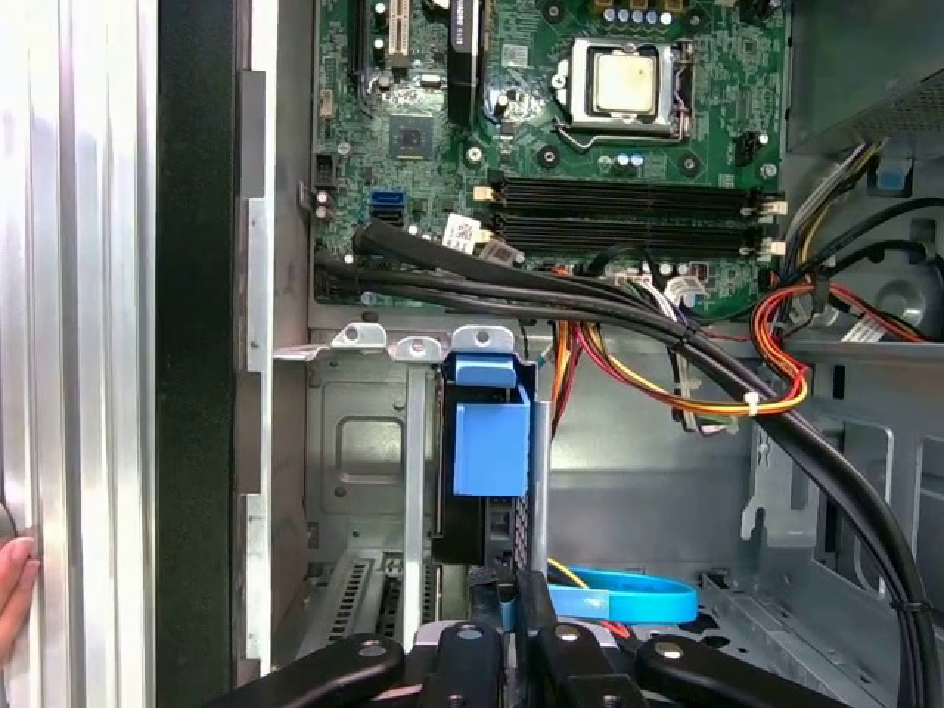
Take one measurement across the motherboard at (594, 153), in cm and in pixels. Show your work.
Real size ≈ 24.5 cm
Edge pixels: (314, 147), (778, 158)
Apparent size = sqrt((778 - 314)^2 + (158 - 147)^2) = 464 px
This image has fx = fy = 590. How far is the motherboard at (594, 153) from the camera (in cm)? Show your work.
Depth = focal length * real size / apparent size = 590 * 24.5 / 464 = 31.2 cm
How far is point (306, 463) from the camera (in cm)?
31.4
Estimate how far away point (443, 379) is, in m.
0.169
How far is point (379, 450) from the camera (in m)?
0.318
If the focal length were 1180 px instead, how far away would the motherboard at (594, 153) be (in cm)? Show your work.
Depth = focal length * real size / apparent size = 1180 * 24.5 / 464 = 62.3 cm
